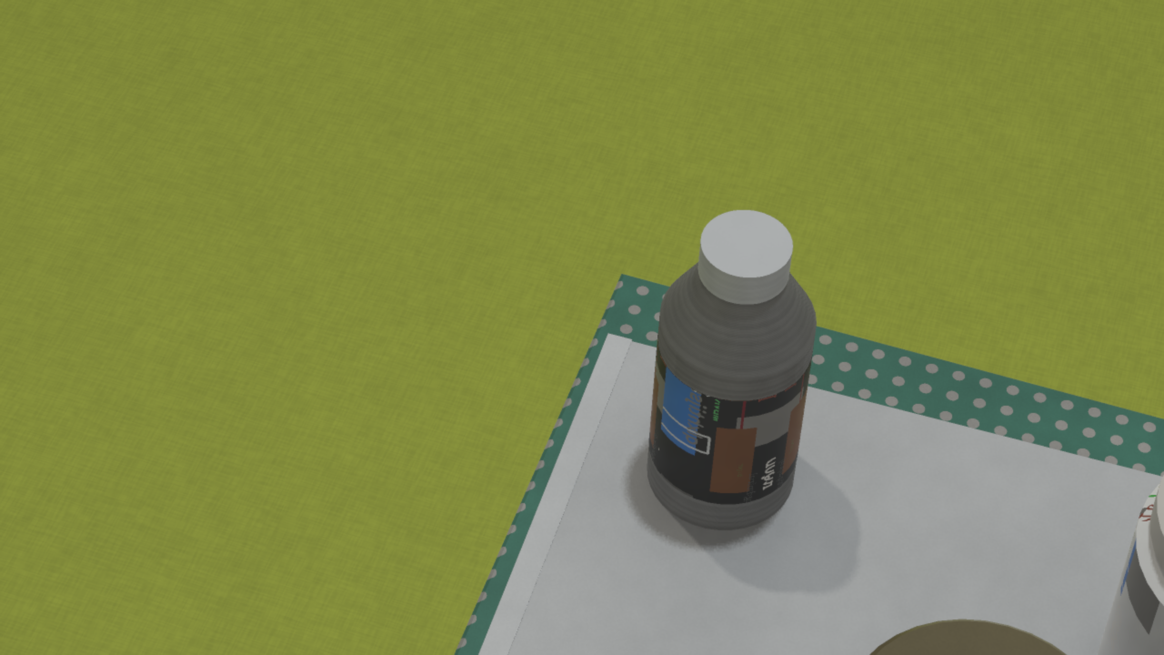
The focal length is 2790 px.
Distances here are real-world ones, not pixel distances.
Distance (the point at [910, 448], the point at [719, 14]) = 1.58 m.
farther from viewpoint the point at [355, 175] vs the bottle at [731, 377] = The point at [355, 175].
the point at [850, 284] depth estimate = 2.34 m.
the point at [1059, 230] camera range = 2.39 m.
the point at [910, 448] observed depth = 1.00 m.
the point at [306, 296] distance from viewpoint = 2.31 m.
